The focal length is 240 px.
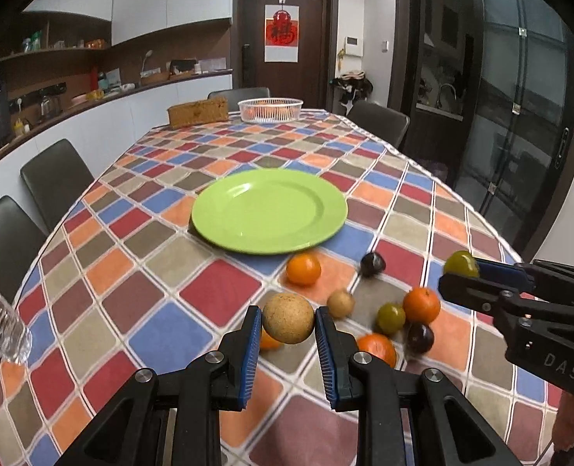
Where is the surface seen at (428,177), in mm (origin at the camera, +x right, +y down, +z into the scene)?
(341, -141, 499)

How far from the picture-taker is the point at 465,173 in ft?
3.818

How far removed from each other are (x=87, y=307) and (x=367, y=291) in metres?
0.328

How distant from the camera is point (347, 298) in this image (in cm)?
20.4

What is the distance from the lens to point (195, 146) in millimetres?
628

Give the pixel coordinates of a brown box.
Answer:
[198,112]

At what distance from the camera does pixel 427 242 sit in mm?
306

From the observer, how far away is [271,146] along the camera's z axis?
0.603m

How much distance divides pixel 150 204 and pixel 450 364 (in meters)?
0.487

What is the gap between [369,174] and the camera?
0.480 meters

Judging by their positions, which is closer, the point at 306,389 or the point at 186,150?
the point at 306,389

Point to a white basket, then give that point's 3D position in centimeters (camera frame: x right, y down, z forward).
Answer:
[270, 109], at (-6.1, -46.3, 80.7)

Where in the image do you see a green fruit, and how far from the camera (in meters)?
(391, 317), 0.189 meters

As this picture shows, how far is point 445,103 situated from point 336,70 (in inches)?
57.39

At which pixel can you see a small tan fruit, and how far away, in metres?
[340,302], 0.201 metres

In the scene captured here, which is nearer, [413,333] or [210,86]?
[413,333]

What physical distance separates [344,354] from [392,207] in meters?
0.346

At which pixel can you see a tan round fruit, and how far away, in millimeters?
(288, 319), 109 millimeters

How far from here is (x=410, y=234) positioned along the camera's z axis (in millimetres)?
318

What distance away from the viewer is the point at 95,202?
40.3 centimetres

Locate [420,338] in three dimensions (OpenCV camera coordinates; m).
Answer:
(0.118, 0.091, 0.171)

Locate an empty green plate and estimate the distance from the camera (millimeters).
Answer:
(269,212), 343 millimeters

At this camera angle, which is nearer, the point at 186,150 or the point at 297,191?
the point at 297,191
